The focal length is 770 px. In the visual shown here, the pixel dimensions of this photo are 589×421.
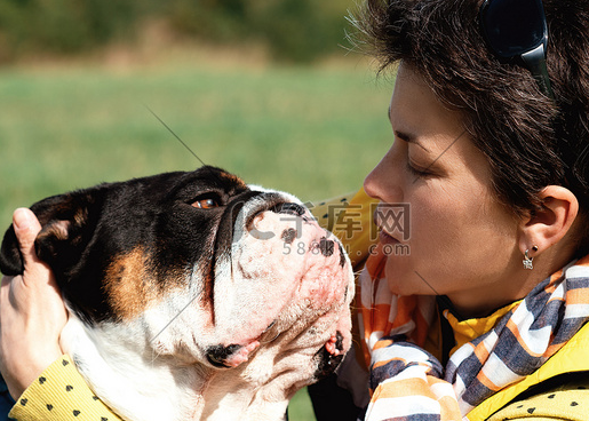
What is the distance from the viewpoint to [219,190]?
7.48ft

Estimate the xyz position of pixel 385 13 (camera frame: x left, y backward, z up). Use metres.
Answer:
(-0.28, -2.37, 0.61)

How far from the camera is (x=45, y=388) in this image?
6.63 ft

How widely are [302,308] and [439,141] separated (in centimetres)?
60

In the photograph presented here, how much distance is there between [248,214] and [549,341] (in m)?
0.85

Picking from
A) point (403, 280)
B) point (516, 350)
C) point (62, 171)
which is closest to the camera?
point (516, 350)

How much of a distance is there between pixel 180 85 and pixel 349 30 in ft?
60.7

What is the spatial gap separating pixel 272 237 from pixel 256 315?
213 mm

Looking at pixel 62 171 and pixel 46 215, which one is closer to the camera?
pixel 46 215

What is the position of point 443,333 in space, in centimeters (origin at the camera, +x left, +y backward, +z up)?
(-48, -245, -40)

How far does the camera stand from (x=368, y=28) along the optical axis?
7.97ft

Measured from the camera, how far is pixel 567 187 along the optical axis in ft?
6.72

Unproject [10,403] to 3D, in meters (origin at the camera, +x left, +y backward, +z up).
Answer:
(0.82, -2.22, -0.56)

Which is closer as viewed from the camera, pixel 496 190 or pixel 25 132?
pixel 496 190

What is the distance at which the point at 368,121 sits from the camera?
599 inches

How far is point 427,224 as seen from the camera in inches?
86.1

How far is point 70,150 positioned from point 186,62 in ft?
66.5

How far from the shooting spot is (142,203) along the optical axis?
225 cm

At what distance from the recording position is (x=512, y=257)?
2.17 meters

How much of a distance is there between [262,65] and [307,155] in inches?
907

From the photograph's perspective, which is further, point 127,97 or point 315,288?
point 127,97

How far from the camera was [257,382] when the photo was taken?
2.18 meters

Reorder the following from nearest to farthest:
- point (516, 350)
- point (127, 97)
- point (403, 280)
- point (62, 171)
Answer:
point (516, 350) → point (403, 280) → point (62, 171) → point (127, 97)
